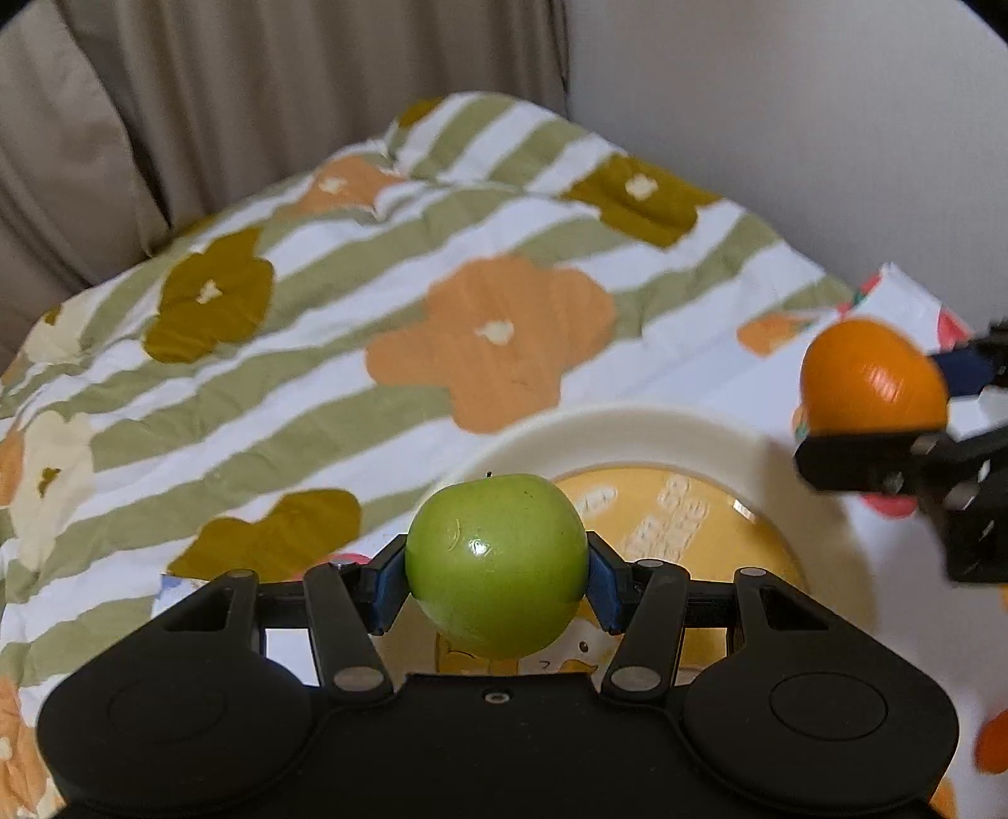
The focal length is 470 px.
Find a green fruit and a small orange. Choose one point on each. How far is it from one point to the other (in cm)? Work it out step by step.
Green fruit: pixel (495, 550), depth ≈ 11.5 cm
Small orange: pixel (866, 379), depth ≈ 10.4 cm
Gap across the image ≈ 11.6 cm
Depth gap = 11.5 - 10.4 = 1.1 cm
Straight-line distance = sqrt(gap across the image^2 + depth gap^2) = sqrt(11.6^2 + 1.1^2) = 11.7 cm
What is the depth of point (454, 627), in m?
0.118
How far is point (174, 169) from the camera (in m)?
0.679
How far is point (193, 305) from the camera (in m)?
0.606
